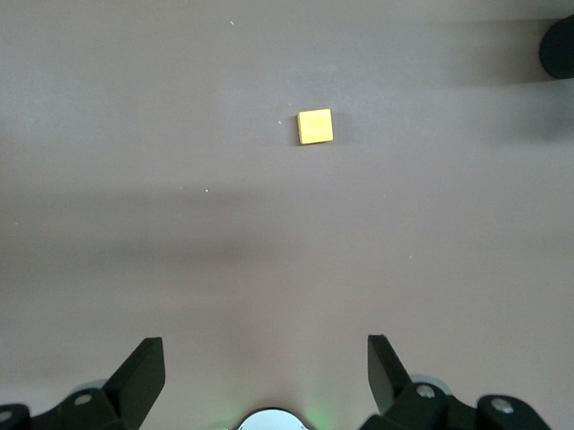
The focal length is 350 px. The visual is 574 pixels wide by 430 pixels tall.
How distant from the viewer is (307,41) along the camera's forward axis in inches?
21.92

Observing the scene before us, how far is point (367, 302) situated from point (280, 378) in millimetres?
236

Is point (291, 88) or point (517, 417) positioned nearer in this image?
point (517, 417)

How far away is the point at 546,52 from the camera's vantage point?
558mm

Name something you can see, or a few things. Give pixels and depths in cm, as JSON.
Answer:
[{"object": "block", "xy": [315, 125], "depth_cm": 55.0}]

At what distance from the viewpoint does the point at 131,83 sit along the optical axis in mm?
563

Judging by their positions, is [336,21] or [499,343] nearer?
[336,21]

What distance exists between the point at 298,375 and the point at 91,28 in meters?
0.718

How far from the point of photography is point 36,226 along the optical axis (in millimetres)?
611

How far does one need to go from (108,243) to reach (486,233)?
27.19 inches

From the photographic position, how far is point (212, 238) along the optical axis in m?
0.626

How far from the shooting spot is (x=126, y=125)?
0.577m

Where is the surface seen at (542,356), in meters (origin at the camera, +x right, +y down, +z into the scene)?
(0.517, 0.288, 0.703)

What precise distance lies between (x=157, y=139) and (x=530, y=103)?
63.9 centimetres

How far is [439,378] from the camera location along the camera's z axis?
70.8cm

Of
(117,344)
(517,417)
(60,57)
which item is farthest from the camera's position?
(117,344)

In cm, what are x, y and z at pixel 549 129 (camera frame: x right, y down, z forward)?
(45.3, -15.2, 59.9)

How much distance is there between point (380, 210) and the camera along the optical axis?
0.623m
